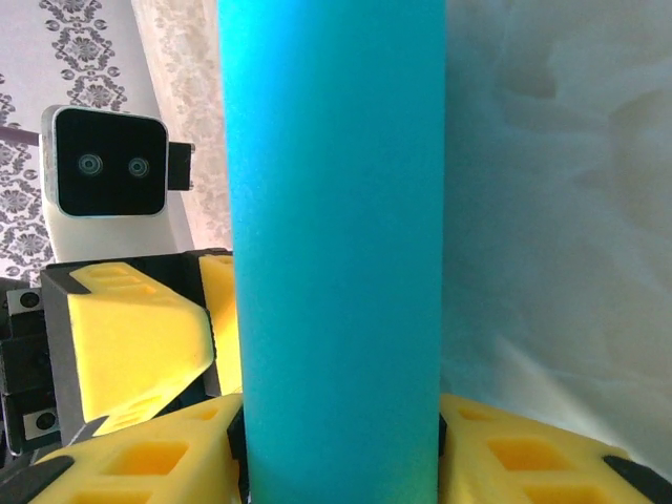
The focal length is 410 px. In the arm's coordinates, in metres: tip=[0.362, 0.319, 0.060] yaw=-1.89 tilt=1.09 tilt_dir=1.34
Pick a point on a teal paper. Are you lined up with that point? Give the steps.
Teal paper: at (334, 83)
Going straight down, the gripper lands at: (491, 343)
Gap right in the picture ≈ 0.001 m
Gap up in the picture ≈ 0.070 m
Picture right, in the arm's axes = (cos(yaw), sin(yaw)) = (cos(-1.89), sin(-1.89)) = (-0.314, -0.949)
Picture up, in the arm's axes = (-sin(yaw), cos(yaw)) = (0.949, -0.314)
Move = gap right × picture right + gap up × picture up = 0.001 × (-0.314, -0.949) + 0.070 × (0.949, -0.314) = (0.066, -0.023) m
New position = tip + move = (0.362, 0.319) + (0.066, -0.023) = (0.428, 0.296) m
Length of the move = √(0.066² + (-0.023)²) = 0.070 m
Lined up (within 0.02 m)? 0.070 ≥ 0.02, so no
